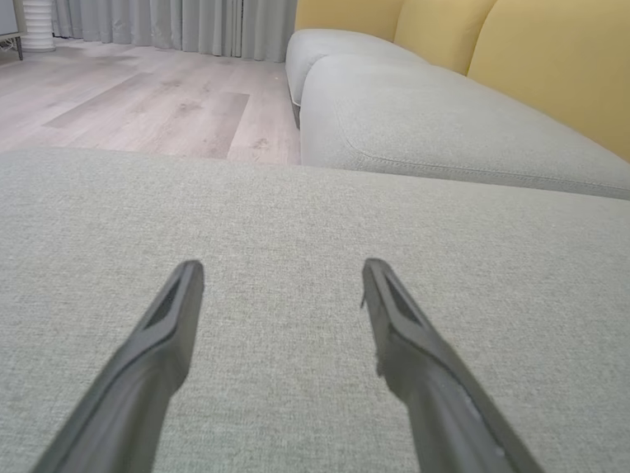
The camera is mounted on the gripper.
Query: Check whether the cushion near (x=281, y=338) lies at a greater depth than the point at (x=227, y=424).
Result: yes
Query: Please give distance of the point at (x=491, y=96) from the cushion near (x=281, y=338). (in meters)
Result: Straight line: 1.008m.
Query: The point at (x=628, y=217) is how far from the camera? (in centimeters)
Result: The point at (x=628, y=217) sits about 41.3cm away.
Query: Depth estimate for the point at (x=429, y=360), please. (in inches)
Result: I'd say 3.0in.
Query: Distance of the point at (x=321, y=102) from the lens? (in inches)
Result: 40.6in or so.
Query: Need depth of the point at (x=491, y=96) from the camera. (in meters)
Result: Roughly 1.017m from the viewpoint.
